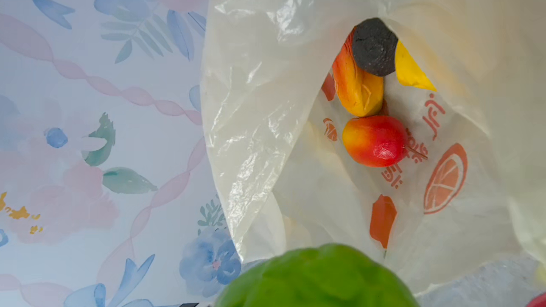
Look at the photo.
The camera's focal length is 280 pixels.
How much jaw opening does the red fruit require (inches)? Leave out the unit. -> 2.6
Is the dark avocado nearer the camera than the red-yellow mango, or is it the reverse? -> dark avocado
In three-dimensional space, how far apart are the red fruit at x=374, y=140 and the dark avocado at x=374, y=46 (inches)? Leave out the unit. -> 3.4
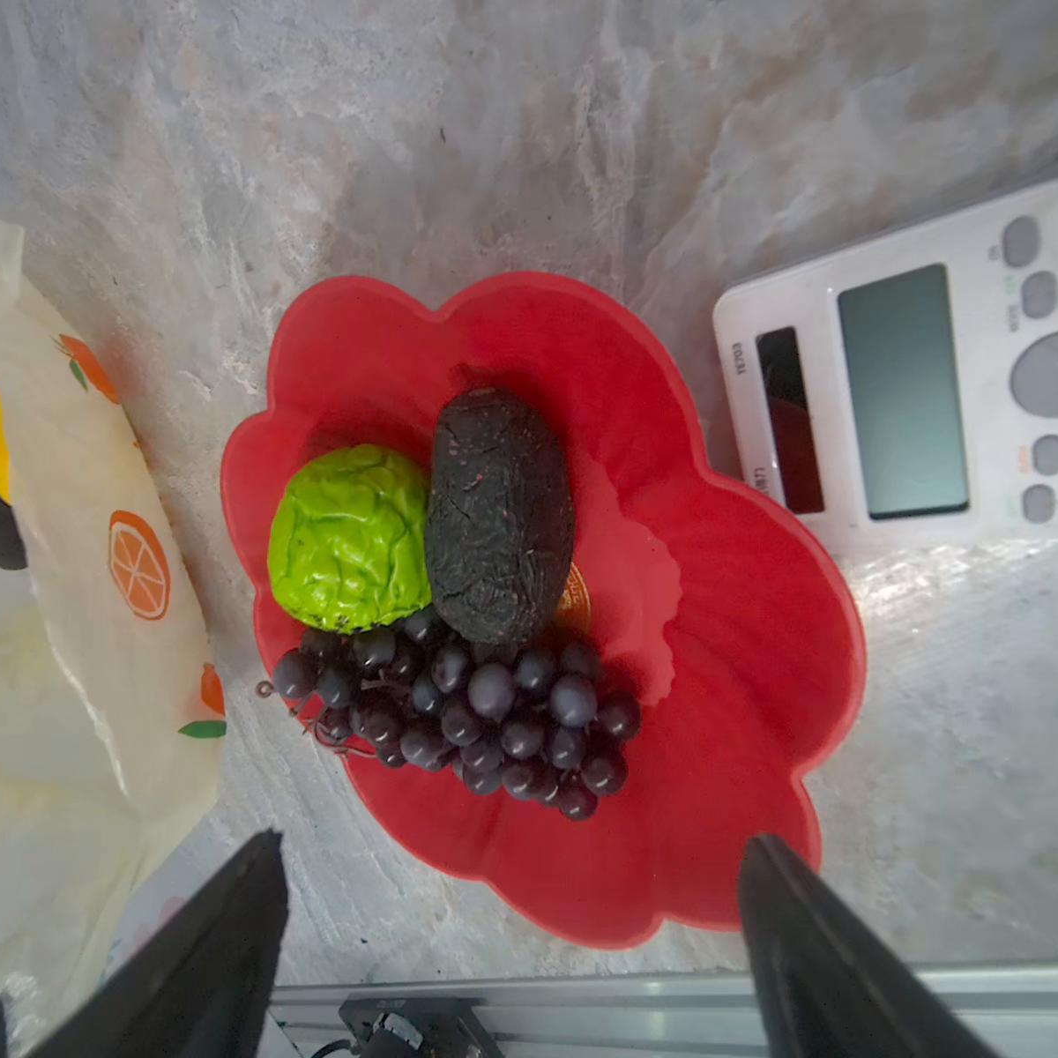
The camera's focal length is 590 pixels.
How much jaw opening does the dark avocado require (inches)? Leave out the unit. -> 2.0
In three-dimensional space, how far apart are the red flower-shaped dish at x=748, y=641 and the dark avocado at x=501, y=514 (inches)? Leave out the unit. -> 3.5
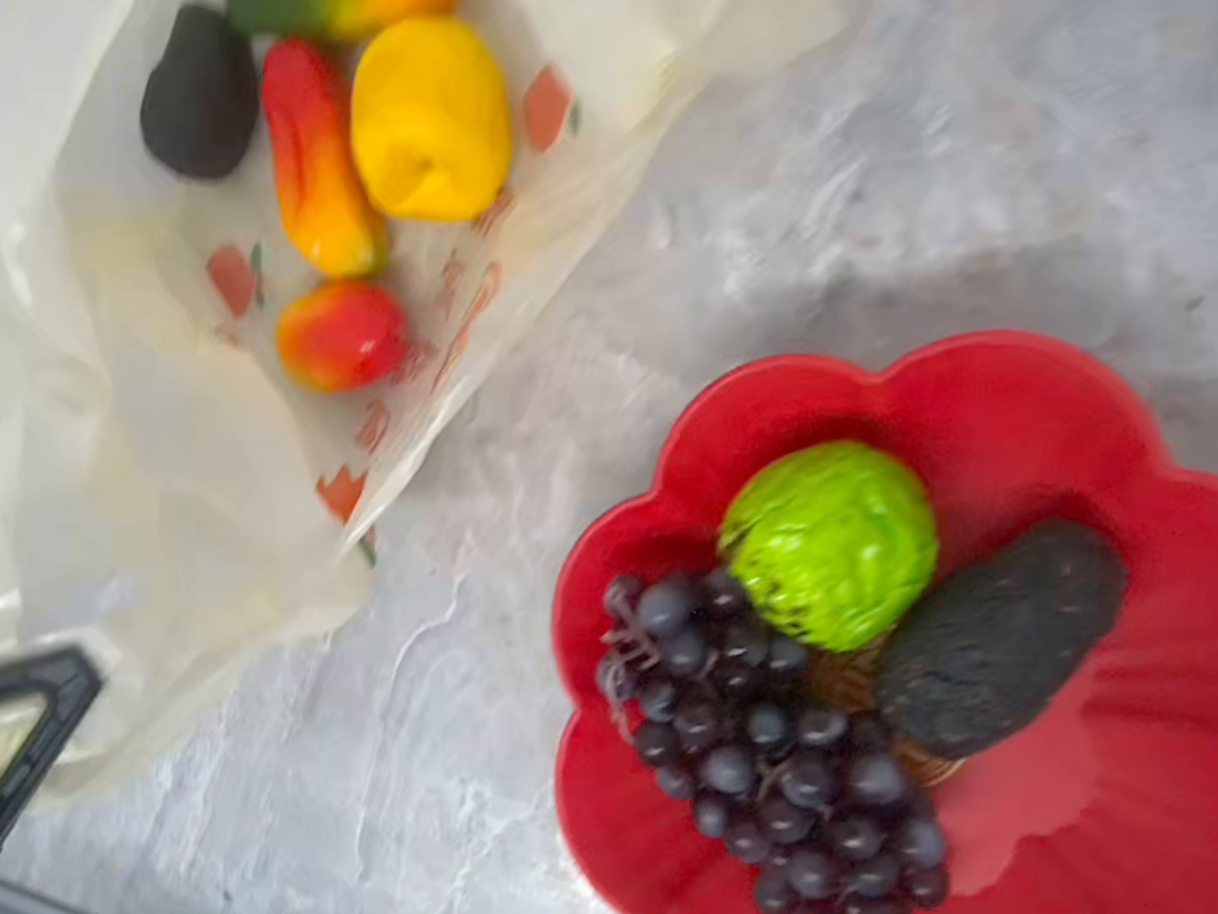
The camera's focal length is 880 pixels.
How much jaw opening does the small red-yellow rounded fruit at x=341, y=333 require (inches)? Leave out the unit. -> 2.6
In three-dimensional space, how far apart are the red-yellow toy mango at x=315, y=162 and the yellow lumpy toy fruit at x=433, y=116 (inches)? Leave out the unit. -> 3.2
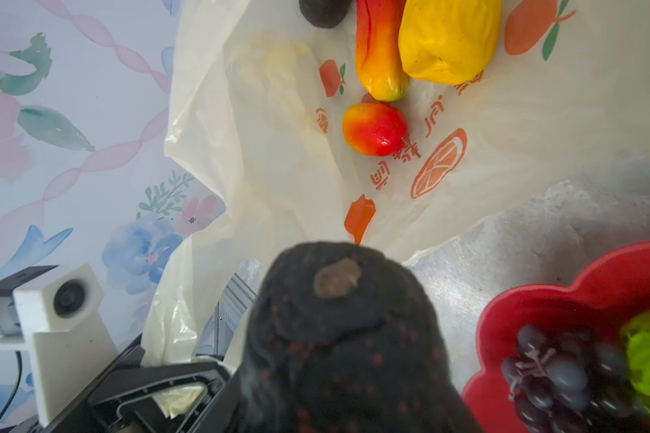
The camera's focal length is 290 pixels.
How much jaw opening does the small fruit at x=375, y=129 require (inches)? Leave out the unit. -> 2.6
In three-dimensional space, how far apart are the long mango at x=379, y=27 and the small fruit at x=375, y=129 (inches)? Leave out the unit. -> 3.3
